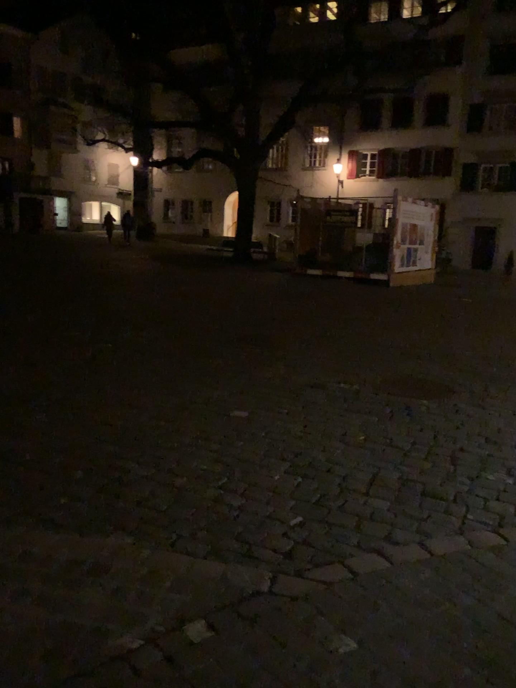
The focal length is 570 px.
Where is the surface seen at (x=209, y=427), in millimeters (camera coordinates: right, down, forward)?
(-341, 655, 4109)

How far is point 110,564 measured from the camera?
2424mm

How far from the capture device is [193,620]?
2102mm

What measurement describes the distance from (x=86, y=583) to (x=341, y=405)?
2823 millimetres

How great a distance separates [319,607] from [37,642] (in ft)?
3.36

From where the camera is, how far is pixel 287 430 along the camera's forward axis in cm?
414

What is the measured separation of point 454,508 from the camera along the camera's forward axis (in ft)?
9.94

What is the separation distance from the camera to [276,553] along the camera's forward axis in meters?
2.59

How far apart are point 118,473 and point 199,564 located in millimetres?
1024

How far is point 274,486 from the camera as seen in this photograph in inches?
129

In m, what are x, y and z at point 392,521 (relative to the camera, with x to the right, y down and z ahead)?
(0.69, 0.94, 2.89)

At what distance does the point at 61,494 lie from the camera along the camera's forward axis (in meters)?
3.02

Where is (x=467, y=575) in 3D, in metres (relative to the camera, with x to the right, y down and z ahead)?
(0.89, 1.01, 2.42)

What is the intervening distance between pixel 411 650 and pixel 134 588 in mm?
1067

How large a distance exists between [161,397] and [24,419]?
1084mm

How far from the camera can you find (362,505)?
121 inches

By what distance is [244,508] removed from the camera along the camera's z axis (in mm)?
3006
